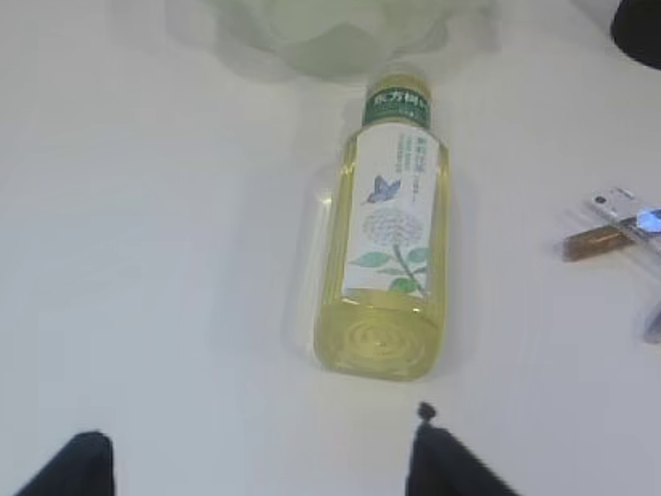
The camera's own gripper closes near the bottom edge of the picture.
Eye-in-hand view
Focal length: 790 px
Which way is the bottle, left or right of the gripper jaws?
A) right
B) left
A
